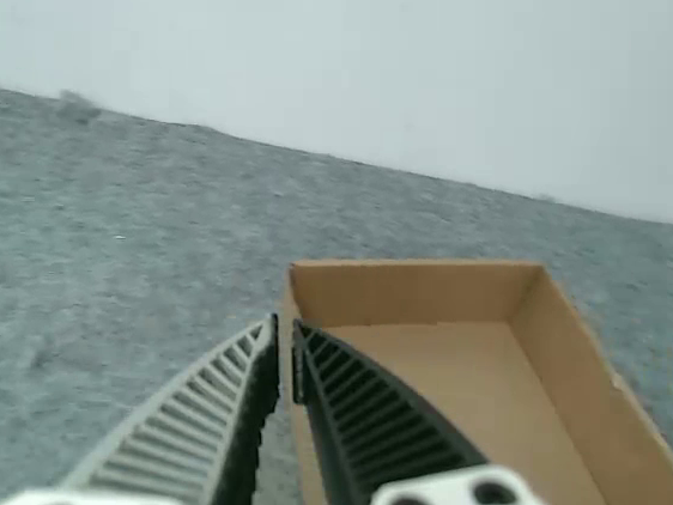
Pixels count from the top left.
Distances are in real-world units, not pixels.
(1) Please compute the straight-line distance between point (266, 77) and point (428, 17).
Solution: approximately 0.160 meters
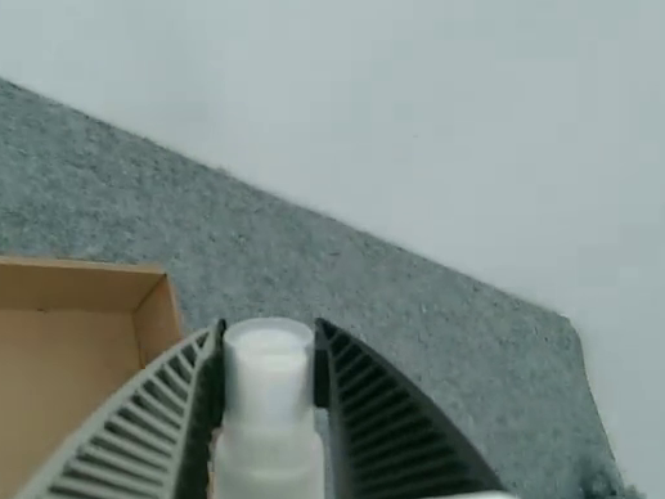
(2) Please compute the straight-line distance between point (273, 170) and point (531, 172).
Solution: approximately 0.253 meters
